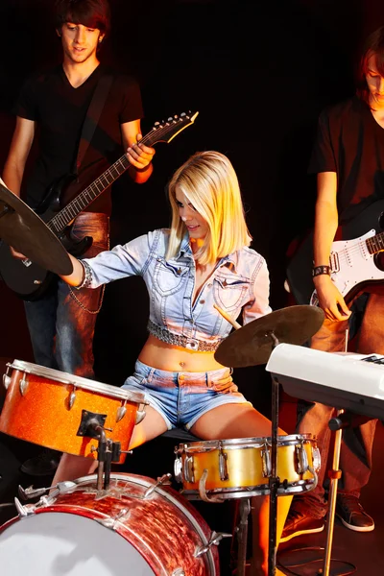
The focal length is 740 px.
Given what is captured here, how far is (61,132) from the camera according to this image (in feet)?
12.3

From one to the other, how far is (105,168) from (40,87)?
559 millimetres

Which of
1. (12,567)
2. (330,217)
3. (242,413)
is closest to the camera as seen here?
(12,567)

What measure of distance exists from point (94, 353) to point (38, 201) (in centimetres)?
84

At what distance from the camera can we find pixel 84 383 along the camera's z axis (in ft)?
8.16

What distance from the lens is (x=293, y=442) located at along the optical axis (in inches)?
97.5

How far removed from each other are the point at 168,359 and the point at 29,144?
1486mm

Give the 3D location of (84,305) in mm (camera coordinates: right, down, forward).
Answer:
(-557, 92, 3820)

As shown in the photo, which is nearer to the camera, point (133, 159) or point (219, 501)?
point (219, 501)

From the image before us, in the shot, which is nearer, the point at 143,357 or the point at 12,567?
the point at 12,567

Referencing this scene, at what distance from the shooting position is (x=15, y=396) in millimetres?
2596

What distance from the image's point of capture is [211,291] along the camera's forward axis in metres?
3.16

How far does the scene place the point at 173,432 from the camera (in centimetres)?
303

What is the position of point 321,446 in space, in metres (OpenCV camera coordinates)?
(0.64, 0.79, 3.67)

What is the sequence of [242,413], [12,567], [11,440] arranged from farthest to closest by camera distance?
[11,440], [242,413], [12,567]

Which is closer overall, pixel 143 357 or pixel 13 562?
pixel 13 562

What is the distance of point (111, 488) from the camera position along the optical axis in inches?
93.0

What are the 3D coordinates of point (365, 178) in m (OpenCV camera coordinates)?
(0.81, -0.51, 3.46)

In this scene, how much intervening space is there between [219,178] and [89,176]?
2.83ft

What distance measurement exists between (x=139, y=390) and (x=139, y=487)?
0.64 m

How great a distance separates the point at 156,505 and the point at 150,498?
3 centimetres

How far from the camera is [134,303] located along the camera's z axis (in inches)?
153

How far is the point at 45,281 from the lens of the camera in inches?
146
